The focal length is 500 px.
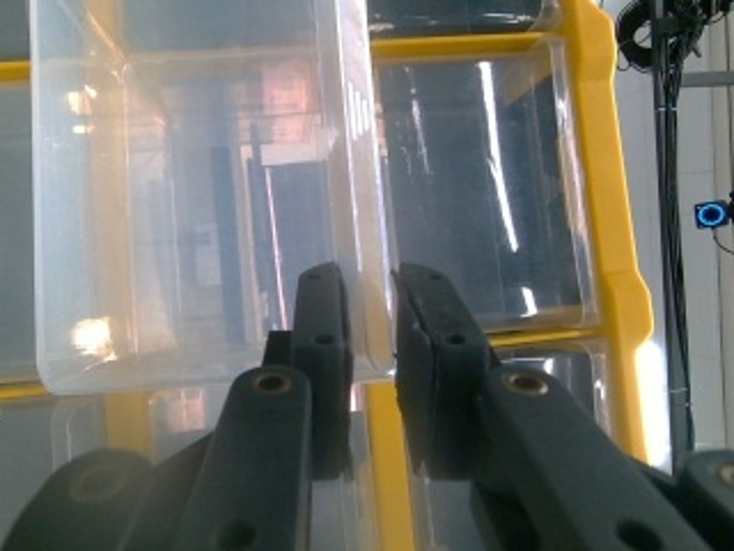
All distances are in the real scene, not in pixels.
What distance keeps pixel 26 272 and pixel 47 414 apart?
54mm

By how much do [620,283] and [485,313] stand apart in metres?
0.051

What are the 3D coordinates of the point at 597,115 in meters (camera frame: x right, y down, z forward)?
(0.091, -0.063, 0.205)

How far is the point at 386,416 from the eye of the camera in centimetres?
18.6

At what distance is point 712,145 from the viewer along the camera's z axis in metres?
1.852

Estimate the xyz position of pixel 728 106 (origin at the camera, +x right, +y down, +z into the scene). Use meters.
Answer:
(1.274, -0.598, 1.862)

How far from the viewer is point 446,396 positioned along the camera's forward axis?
3.03 inches

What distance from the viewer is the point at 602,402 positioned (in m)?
0.199

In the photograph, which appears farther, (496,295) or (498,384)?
(496,295)

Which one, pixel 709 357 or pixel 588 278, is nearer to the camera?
pixel 588 278

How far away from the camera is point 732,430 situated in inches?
73.94

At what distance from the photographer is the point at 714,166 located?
1.847 meters

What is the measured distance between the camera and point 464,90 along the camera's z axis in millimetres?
213

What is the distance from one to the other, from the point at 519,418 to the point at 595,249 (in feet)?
0.511

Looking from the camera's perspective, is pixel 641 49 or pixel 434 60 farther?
pixel 641 49

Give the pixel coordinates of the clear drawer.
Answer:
(186,207)

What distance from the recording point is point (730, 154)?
184.8 cm

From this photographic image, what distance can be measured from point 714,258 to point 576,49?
199.9cm
